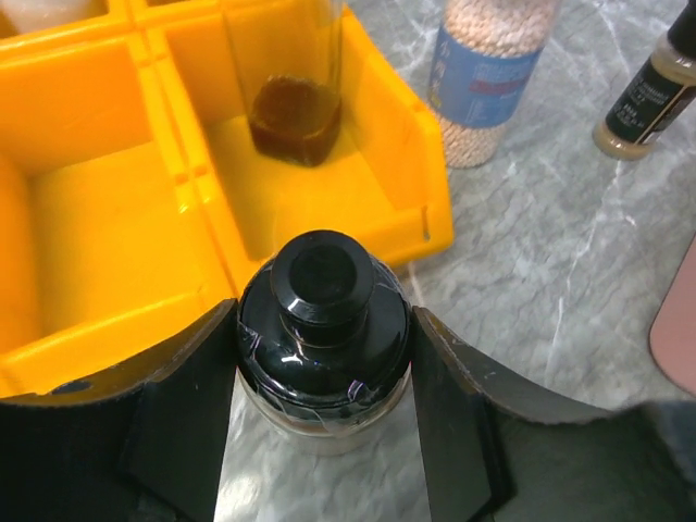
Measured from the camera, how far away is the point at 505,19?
0.207m

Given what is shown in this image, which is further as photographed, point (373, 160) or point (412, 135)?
point (373, 160)

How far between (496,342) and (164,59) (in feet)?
0.795

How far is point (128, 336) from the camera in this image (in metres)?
0.199

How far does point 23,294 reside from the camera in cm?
22.9

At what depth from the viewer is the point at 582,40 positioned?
372 millimetres

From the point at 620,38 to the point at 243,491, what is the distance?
1.518ft

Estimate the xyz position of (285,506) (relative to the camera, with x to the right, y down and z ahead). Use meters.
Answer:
(-0.029, 0.115, 0.201)

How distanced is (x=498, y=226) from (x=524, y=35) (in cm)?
11.2

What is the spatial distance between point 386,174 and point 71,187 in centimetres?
21.1

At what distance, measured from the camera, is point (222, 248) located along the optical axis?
0.644ft

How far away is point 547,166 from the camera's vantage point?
0.993ft

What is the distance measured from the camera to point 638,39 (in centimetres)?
37.4

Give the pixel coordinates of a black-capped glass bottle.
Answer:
(324, 315)

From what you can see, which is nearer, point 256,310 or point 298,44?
point 256,310

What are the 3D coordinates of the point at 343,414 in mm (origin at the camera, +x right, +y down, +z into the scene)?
(-1, 43, 121)

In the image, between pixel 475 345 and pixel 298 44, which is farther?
pixel 298 44

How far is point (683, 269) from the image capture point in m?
0.260
